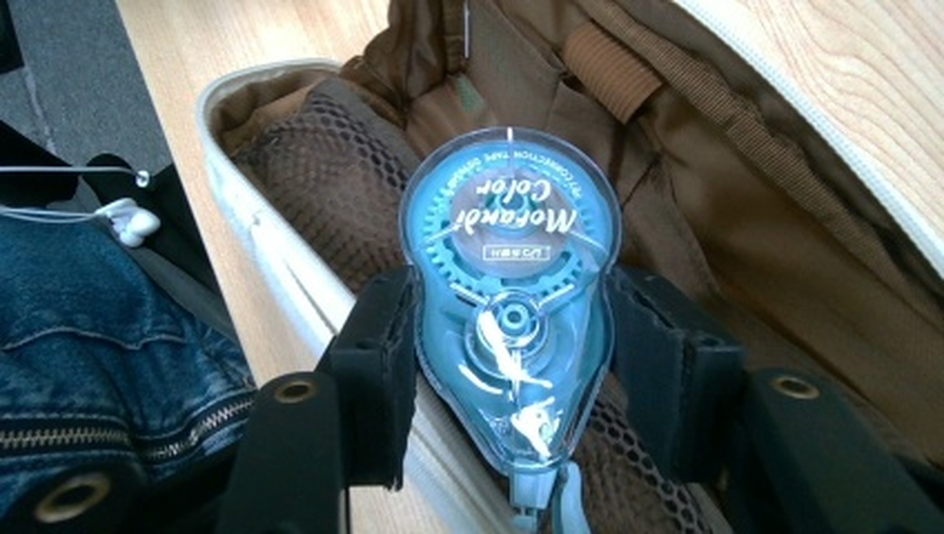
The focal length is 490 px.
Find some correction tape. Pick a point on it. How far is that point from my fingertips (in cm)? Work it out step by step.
Where the fingertips would meet: at (509, 294), depth ≈ 11.2 cm
Correction tape: at (508, 212), depth ≈ 9.7 cm
Ahead = object depth - fingertip depth = 9.7 - 11.2 = -1.5 cm
Right of the fingertips ≈ -0.1 cm
Down from the fingertips ≈ -1.7 cm
Total distance = √(ahead² + right² + down²) = √((-1.5)² + (-0.1)² + (-1.7)²) = 2.3 cm
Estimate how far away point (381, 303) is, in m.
0.084
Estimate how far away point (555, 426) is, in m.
0.086
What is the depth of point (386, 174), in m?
0.146
